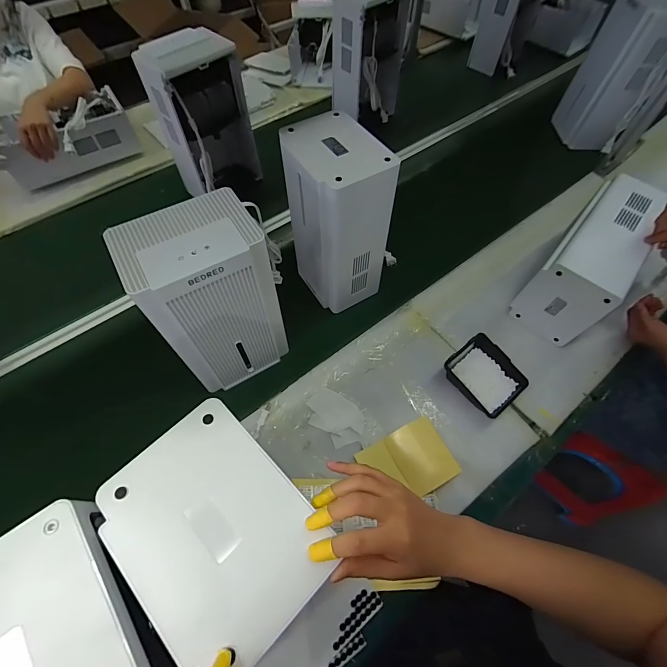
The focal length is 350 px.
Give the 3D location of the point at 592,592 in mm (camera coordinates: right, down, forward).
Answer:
(232, 232, 312)

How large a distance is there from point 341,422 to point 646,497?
93.3 cm

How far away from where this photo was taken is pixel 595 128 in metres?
1.05

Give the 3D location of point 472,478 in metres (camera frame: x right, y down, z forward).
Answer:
(0.260, 0.272, 0.651)

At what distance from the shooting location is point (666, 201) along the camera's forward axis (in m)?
0.69

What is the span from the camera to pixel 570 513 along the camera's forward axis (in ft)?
3.84

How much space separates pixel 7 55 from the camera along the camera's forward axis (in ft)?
3.45

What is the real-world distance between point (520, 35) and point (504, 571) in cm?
180.2

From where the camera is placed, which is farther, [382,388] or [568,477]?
[568,477]

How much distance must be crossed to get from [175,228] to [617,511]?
1.39m

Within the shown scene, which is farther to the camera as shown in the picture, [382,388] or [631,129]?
[631,129]

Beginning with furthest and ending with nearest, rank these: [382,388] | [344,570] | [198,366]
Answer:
[382,388] → [198,366] → [344,570]

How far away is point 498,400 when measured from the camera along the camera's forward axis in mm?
690

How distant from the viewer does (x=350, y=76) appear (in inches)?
40.96

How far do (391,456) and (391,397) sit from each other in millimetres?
117

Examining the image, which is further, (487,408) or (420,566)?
(487,408)

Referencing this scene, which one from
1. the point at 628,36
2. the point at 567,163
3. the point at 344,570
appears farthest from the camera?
the point at 567,163

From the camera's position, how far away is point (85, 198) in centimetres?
100.0

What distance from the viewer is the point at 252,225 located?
499mm

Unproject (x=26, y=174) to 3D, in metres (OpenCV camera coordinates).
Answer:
(-0.862, -0.445, 0.977)

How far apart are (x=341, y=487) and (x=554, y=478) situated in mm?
1164

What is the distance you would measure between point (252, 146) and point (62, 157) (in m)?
0.54

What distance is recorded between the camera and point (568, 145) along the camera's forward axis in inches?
44.82
